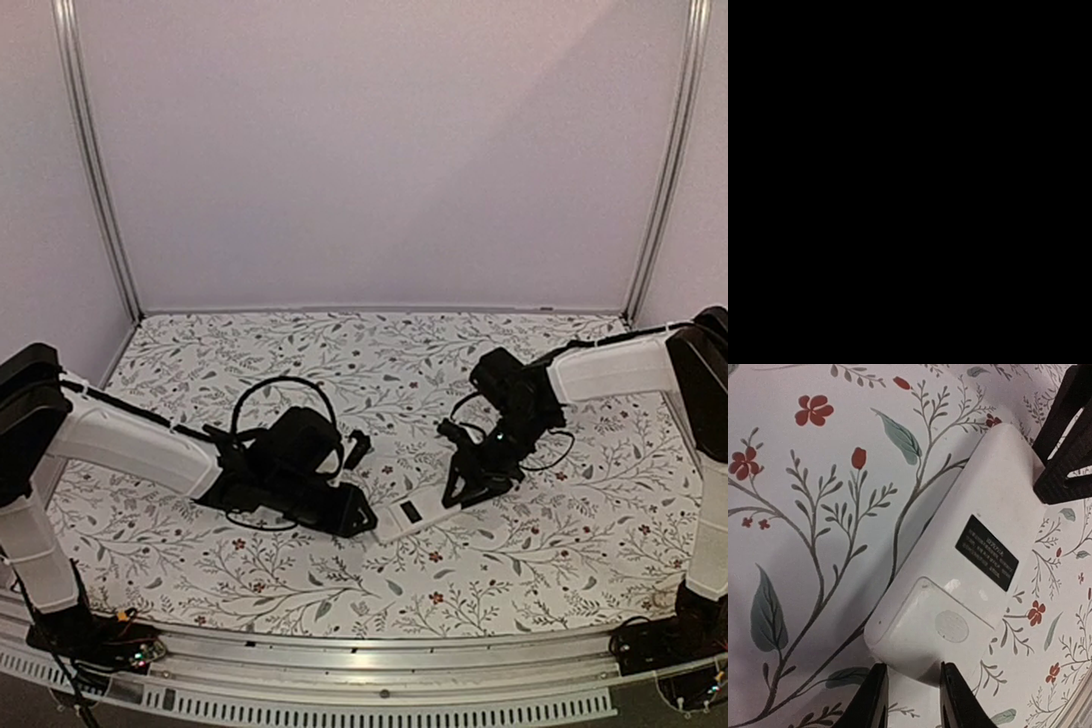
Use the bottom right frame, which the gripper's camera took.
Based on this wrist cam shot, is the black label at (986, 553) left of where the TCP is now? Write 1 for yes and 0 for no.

0

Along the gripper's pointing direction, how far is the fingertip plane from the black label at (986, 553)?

approximately 33 mm

